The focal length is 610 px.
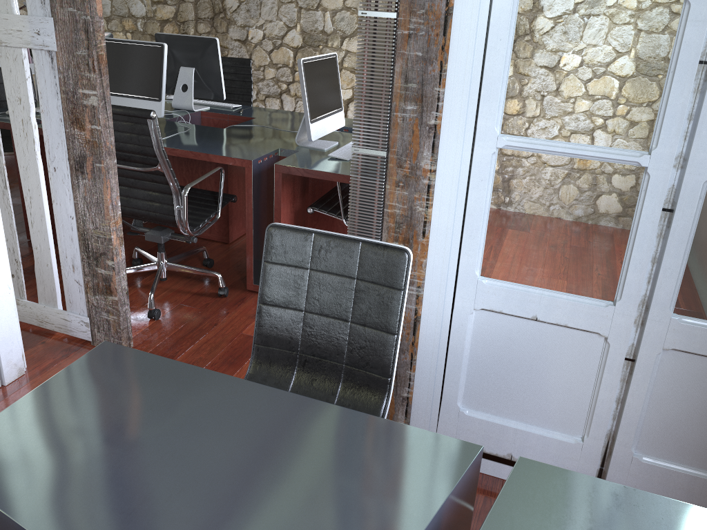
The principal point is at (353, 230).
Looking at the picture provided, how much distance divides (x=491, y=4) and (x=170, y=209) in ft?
6.06

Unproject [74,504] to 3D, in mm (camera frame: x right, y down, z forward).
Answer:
(-500, 490, 1097)

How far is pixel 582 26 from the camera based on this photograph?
62.4 inches

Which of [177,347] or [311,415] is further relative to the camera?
[177,347]

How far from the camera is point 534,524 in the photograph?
1107mm

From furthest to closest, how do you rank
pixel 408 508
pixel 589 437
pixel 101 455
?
pixel 589 437 > pixel 101 455 > pixel 408 508

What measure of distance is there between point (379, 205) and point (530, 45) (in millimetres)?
638

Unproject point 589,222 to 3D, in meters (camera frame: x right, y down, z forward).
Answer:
(0.67, -0.02, 1.74)

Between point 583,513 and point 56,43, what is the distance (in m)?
2.26

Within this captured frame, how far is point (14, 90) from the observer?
7.96 feet

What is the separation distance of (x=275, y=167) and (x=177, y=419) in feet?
6.02

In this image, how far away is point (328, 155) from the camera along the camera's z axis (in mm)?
3158

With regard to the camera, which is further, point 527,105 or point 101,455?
point 527,105

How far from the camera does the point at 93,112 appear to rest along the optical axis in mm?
2315

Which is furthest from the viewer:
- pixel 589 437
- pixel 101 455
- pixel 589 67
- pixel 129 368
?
pixel 589 437

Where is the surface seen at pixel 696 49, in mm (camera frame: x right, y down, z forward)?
(842, -446, 1501)

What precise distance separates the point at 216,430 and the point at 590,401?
1.21 meters

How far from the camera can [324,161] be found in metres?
3.09

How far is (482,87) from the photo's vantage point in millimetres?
1708

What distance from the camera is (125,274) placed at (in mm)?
2609

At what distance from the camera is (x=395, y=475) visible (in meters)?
1.20

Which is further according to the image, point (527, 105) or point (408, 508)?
point (527, 105)

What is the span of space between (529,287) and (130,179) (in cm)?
197
